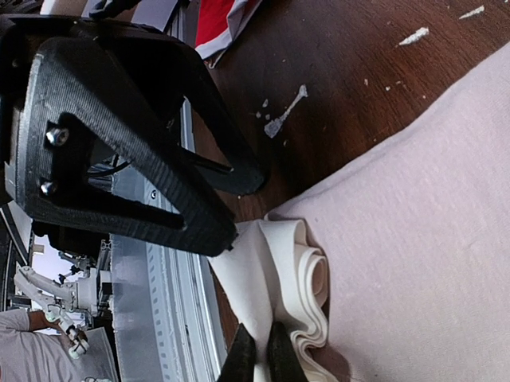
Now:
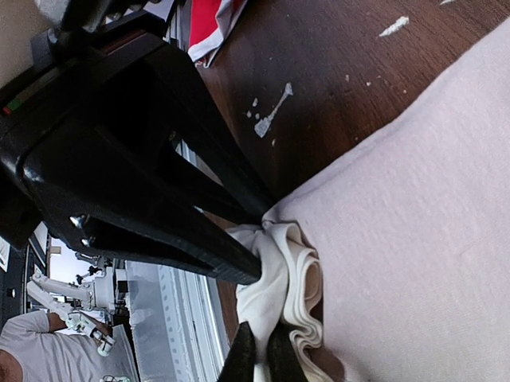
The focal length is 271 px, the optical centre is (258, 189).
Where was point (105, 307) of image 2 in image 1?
[87, 309]
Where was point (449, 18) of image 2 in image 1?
[467, 32]
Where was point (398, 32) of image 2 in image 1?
[417, 41]
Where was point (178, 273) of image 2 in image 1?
[170, 274]
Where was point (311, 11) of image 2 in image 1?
[329, 17]
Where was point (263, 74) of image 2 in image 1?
[275, 75]
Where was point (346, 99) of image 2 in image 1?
[365, 102]
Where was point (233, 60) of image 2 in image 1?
[242, 61]
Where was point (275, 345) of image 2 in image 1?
on the gripper
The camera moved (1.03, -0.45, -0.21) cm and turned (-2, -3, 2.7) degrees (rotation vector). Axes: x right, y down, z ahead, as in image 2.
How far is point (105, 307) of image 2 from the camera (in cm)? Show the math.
Match in image 1: (87, 309)
Lens distortion: too large to triangulate
Depth ≈ 77.8 cm
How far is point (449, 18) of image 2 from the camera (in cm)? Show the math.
Match in image 1: (467, 32)
Lens distortion: too large to triangulate
Depth ≈ 5.1 cm
